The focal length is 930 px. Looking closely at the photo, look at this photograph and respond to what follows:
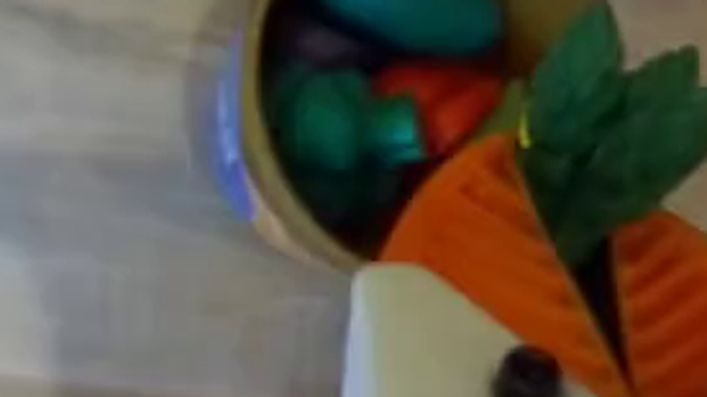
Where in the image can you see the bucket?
(277,218)

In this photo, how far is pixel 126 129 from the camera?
372 millimetres

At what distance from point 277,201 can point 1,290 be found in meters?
0.12

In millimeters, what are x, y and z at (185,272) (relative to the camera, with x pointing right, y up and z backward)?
(-67, -30, -371)

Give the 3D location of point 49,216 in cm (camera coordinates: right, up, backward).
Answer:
(-11.7, -0.7, -35.5)

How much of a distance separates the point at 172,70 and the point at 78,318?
0.11m

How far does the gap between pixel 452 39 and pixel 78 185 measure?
0.15 metres

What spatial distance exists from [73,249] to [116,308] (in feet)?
0.09

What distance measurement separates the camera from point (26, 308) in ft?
1.14

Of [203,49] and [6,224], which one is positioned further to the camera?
[203,49]

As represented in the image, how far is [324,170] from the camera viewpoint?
33.3cm

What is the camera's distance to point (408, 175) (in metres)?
0.34

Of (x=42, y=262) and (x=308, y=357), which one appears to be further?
(x=308, y=357)

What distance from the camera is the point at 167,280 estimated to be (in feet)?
1.21

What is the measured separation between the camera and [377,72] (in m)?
0.36

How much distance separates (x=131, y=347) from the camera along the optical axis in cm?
35.8

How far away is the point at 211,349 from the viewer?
369 millimetres

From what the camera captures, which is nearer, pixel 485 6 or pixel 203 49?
pixel 485 6

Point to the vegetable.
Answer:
[616,126]
